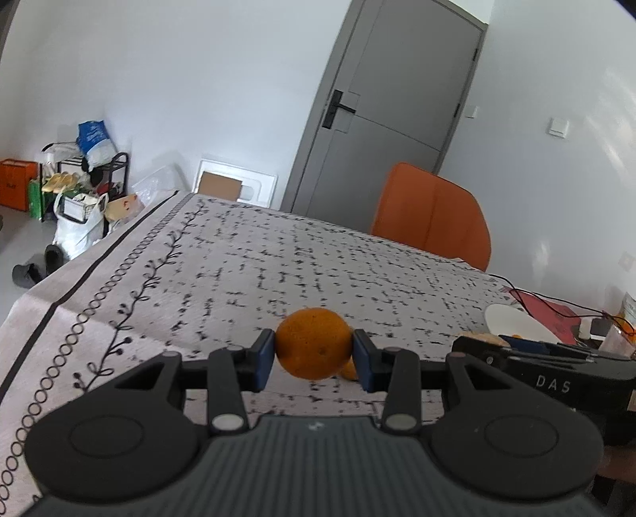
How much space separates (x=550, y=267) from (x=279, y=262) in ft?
3.459

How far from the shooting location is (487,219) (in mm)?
1252

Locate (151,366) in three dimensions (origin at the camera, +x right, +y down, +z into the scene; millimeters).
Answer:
(-54, 33, 83)

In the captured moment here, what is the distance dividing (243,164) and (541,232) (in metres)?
1.549

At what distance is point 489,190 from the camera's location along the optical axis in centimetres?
126.4

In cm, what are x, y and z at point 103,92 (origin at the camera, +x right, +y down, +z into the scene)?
(-130.4, -106.7, 122.6)

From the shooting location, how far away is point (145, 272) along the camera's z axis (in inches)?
9.98

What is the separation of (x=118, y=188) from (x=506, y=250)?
211.6 centimetres

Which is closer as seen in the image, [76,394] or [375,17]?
[76,394]

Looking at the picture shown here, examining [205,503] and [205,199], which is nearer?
[205,503]

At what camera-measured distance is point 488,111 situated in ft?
4.240

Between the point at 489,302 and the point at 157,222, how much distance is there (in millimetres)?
560

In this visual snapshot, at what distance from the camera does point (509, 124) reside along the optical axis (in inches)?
44.65

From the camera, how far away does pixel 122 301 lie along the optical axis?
210 millimetres

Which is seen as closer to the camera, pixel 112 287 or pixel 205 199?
pixel 112 287

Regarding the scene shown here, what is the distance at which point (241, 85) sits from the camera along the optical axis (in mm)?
1383

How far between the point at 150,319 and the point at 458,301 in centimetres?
41.6

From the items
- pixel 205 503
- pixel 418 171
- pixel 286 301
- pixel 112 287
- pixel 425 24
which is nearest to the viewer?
pixel 205 503

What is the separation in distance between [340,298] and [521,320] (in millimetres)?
303

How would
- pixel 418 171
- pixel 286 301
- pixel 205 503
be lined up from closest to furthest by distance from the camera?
pixel 205 503 → pixel 286 301 → pixel 418 171

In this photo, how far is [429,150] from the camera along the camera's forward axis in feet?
5.487

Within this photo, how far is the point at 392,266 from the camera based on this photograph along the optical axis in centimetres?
46.1

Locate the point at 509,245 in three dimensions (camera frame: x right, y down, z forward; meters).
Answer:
(0.845, -0.089, 1.089)
